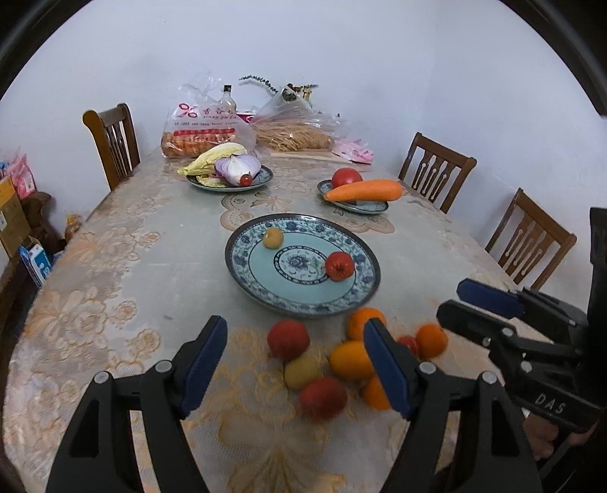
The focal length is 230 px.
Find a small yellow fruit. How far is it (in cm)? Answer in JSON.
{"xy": [302, 370], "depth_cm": 15.1}
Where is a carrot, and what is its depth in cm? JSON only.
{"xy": [382, 190], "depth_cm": 40.3}
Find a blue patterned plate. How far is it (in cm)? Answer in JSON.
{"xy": [287, 280], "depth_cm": 24.1}
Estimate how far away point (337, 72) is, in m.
0.96
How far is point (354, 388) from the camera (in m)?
0.16
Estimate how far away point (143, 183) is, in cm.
39.8
